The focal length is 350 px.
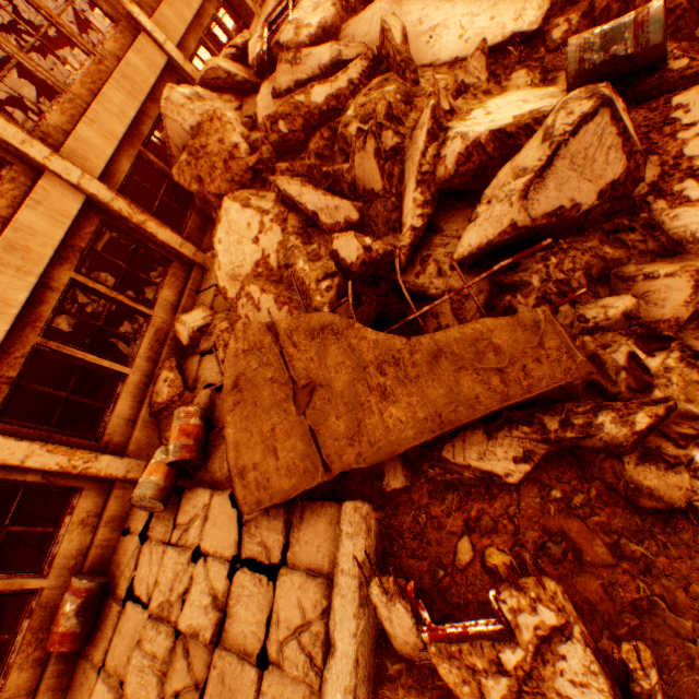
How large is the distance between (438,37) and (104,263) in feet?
45.9

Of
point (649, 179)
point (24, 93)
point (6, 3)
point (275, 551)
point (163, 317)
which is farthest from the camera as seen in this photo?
point (24, 93)

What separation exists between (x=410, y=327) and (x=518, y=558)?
2.61 m

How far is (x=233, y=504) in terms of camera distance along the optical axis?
494cm

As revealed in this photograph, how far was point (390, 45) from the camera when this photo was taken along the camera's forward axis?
17.8 ft

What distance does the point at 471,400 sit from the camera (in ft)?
9.65

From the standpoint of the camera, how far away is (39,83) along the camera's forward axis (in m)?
13.3

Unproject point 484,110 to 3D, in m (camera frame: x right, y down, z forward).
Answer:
(1.66, -2.94, 4.31)

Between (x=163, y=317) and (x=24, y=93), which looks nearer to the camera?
(x=163, y=317)

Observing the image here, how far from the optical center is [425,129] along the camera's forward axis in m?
3.98

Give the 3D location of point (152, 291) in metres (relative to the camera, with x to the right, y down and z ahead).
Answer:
(-5.59, -1.66, 9.91)

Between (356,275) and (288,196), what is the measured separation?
218 centimetres

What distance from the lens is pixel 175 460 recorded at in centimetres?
539

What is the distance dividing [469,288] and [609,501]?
7.20 feet

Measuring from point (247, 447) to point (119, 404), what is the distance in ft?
14.2

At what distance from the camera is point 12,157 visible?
20.3ft

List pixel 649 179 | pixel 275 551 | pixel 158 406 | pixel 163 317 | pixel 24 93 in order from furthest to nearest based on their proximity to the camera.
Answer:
pixel 24 93, pixel 163 317, pixel 158 406, pixel 275 551, pixel 649 179

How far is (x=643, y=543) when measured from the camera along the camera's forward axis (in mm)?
2807

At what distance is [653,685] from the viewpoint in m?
1.95

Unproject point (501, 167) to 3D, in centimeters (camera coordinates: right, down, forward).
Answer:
(156, -186, 357)

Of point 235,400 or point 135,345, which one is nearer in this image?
point 235,400

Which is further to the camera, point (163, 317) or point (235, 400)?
point (163, 317)

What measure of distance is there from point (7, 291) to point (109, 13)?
23.9ft
